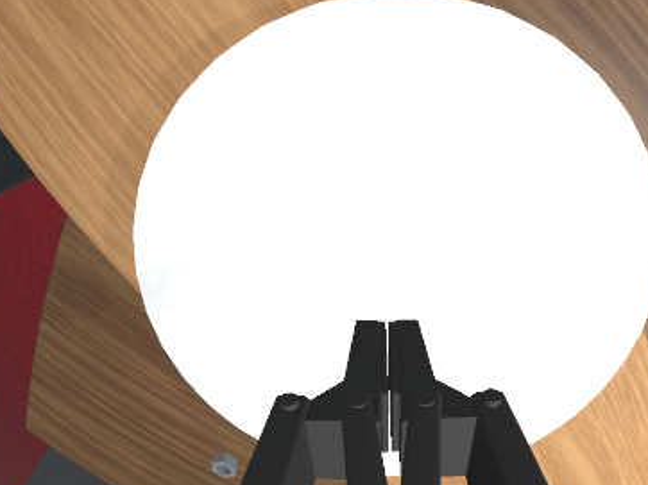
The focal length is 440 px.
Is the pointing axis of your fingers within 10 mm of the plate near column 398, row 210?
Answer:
no
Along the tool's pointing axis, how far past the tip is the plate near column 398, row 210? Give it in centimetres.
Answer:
around 6 cm
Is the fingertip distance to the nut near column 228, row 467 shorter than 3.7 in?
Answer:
no
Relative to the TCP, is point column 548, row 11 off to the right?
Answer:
yes
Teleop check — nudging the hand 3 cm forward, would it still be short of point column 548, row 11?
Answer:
yes
